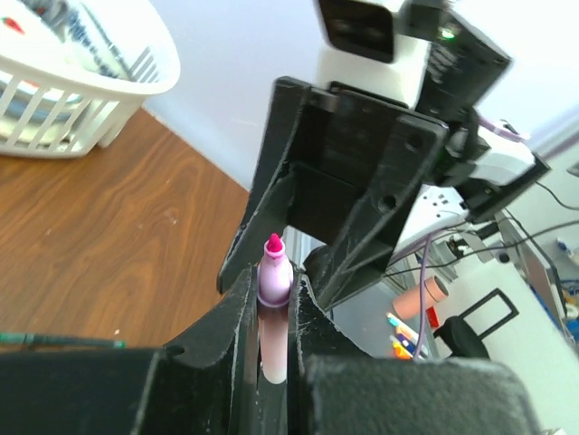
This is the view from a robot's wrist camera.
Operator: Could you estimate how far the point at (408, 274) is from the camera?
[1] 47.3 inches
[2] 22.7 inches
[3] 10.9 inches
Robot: [1] 47.3 inches
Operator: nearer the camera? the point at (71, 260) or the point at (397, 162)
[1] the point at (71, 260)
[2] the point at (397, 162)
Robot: [2] the point at (397, 162)
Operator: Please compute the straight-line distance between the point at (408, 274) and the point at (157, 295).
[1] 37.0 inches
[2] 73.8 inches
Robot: [1] 37.0 inches
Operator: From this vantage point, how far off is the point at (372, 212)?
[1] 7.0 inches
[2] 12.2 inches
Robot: [1] 7.0 inches
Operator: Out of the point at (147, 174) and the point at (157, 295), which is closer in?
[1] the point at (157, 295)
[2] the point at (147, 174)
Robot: [1] the point at (157, 295)
